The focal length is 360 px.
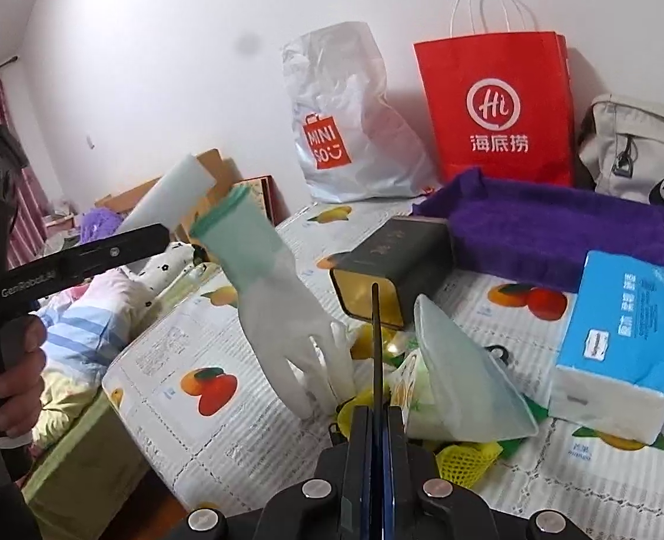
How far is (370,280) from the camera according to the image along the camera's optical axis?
32.9 centimetres

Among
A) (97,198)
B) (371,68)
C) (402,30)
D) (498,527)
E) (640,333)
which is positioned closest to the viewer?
(498,527)

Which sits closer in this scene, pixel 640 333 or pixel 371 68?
pixel 640 333

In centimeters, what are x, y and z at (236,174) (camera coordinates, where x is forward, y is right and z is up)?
(110.5, -30.5, 30.8)

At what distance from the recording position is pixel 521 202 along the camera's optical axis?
19.31 inches

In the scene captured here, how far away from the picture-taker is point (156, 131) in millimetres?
1253

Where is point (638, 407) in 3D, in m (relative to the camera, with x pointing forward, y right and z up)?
(0.152, 0.189, -0.079)

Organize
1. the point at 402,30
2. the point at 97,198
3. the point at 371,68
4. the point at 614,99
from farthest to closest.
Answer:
the point at 97,198 → the point at 402,30 → the point at 371,68 → the point at 614,99

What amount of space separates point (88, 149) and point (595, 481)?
8.200 ft

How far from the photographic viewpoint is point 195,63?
3.112 ft

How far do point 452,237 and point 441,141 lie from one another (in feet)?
0.896

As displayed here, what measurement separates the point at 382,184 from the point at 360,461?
0.572m

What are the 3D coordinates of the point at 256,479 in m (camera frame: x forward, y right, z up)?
(0.240, -0.063, -0.157)

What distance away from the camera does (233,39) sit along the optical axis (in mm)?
827

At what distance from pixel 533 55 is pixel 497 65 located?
58 millimetres

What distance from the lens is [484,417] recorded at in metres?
0.185

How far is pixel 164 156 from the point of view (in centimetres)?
130.2

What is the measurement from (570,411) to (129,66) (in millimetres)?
1683

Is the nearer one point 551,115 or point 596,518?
point 596,518

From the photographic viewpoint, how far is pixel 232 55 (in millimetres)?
859

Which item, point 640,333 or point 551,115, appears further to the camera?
point 551,115

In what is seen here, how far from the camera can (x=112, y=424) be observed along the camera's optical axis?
0.816m

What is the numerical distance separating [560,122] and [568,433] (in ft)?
1.463
